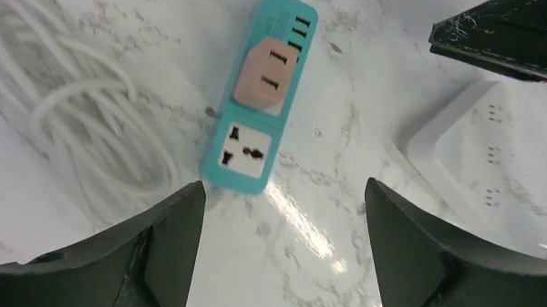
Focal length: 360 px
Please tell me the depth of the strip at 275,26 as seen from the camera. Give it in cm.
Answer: roughly 27.6 centimeters
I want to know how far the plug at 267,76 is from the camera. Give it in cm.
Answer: roughly 22.6 centimeters
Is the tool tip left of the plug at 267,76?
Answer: no
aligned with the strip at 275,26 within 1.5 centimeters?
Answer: no
